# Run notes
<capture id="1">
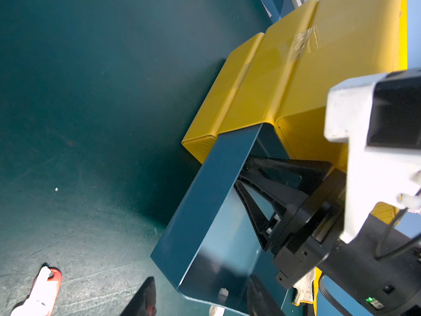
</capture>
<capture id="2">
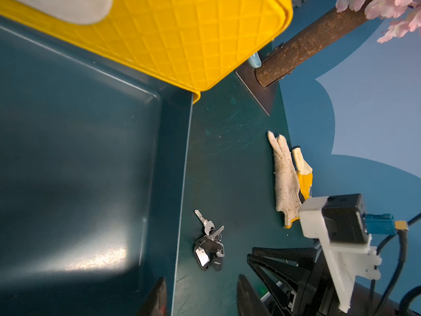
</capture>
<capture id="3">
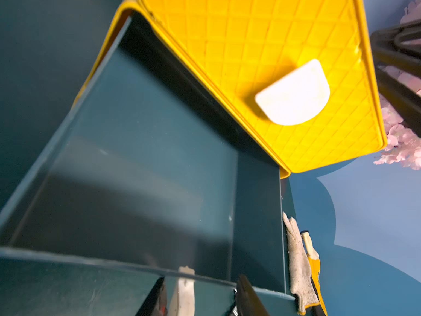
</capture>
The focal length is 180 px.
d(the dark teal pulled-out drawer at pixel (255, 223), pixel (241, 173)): 5.5 centimeters
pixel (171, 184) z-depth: 16.0 centimeters
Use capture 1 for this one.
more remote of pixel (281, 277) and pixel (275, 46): Pixel (275, 46)
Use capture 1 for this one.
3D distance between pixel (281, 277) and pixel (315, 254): 3.6 centimeters
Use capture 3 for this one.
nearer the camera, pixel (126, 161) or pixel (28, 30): Pixel (126, 161)
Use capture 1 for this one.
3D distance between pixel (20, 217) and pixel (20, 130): 7.3 centimeters
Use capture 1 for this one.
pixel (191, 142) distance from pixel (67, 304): 21.5 centimeters
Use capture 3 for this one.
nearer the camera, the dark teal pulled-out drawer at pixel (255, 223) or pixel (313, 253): The dark teal pulled-out drawer at pixel (255, 223)
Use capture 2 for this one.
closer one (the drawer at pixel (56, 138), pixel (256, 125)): The drawer at pixel (56, 138)
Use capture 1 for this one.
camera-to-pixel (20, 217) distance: 15.5 centimeters
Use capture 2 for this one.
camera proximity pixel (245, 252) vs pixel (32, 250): Pixel (32, 250)
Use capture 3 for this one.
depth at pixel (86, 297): 14.8 centimeters
